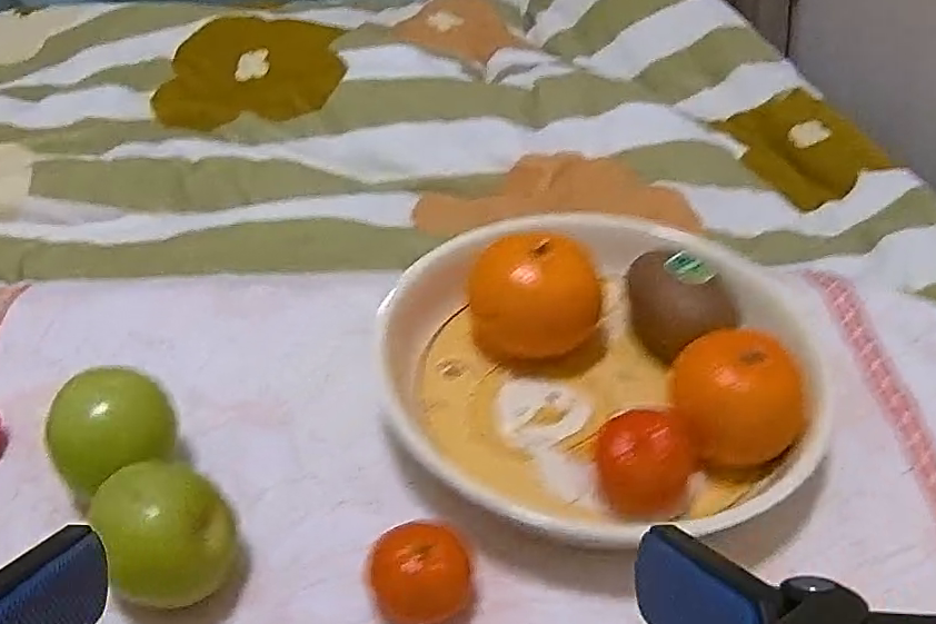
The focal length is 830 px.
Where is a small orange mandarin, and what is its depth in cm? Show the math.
Position in the image: (421, 573)
Edges: (366, 584), (474, 575)
Size in pixels = sqrt((474 - 366)**2 + (584 - 575)**2) = 108 px
Physical size ~ 3.7 cm
Depth = focal length * physical size / size in pixels = 830 * 3.7 / 108 = 28.4 cm
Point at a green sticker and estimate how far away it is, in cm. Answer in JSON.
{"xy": [686, 267], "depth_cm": 35.8}
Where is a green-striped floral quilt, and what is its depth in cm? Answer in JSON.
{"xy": [240, 121], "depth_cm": 95.3}
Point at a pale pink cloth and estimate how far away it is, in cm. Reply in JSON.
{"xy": [307, 344], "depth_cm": 40.2}
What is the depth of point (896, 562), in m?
0.277
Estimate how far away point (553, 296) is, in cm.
34.8
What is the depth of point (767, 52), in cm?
100.6
